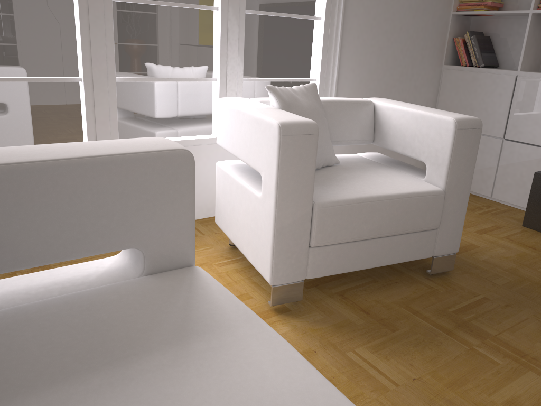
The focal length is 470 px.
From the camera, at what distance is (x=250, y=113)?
6.77 feet

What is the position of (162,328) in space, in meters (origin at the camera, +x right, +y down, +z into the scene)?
(-0.23, 0.29, 1.02)

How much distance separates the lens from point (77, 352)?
0.93 metres

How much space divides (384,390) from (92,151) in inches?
48.9

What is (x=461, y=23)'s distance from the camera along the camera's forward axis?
399 centimetres

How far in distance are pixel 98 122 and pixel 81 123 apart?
0.09 m

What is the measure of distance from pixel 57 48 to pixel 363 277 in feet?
6.37

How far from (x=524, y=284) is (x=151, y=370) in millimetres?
2195

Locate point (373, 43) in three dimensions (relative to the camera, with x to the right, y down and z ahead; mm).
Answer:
(771, -1116, 3498)

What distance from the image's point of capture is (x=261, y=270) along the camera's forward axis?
6.83 feet

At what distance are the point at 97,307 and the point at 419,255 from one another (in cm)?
170

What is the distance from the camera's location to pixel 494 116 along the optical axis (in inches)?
145

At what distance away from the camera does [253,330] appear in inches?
40.7

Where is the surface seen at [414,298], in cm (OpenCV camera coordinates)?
(69, 50, 224)

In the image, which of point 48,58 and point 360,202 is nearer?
point 360,202

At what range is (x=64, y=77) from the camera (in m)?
2.42

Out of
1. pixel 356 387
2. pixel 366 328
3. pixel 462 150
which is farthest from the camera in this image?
pixel 462 150

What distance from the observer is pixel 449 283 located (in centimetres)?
241

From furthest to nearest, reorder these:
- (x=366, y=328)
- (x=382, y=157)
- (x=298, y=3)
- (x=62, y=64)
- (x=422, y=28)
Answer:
(x=422, y=28), (x=298, y=3), (x=382, y=157), (x=62, y=64), (x=366, y=328)

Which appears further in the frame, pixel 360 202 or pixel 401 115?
pixel 401 115

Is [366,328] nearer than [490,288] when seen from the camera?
Yes

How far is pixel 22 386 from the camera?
0.83 metres

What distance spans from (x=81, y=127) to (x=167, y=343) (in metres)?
1.89
